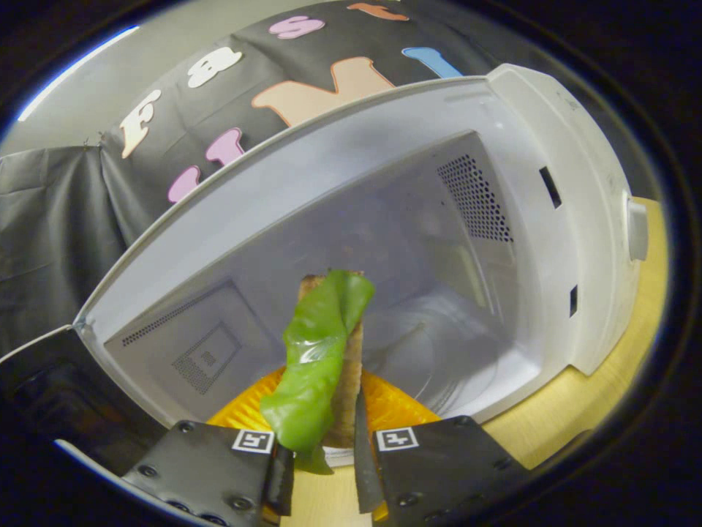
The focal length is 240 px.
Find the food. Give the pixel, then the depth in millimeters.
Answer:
[318, 359], 88 millimeters

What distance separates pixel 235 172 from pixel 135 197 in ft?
2.629

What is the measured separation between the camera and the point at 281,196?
0.077 m

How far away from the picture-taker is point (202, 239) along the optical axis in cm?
7.8

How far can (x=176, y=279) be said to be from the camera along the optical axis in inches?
3.20

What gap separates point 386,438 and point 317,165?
0.108 metres

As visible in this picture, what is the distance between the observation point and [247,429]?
2.33 inches

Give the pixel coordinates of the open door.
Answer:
(47,380)

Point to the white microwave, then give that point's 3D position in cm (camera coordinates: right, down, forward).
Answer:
(362, 168), at (0.5, -3.8, 7.7)

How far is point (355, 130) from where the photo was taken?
0.238 feet

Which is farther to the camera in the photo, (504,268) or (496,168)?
(504,268)

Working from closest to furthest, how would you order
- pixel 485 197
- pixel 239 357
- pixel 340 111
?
pixel 340 111 → pixel 485 197 → pixel 239 357

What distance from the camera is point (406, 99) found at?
0.226ft

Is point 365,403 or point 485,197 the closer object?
point 365,403

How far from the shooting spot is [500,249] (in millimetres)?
130

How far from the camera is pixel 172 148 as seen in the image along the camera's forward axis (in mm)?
462

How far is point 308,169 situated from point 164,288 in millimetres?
86

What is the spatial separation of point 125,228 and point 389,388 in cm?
90.8

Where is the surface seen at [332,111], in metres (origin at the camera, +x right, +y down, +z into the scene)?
(-0.004, -0.063, 0.069)

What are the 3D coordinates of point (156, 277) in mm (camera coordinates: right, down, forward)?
(-88, 6, 79)
